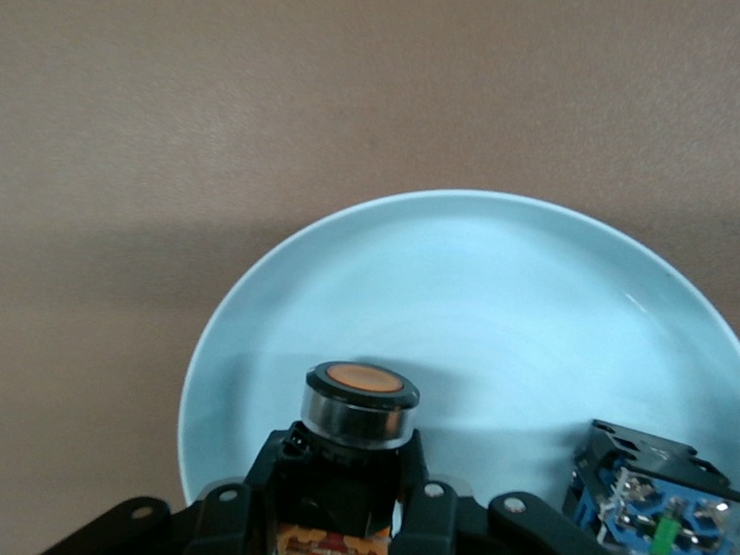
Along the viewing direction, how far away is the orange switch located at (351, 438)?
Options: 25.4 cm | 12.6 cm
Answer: 12.6 cm
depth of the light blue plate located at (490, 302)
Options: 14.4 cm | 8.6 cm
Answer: 14.4 cm
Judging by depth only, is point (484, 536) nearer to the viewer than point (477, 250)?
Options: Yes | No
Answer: Yes
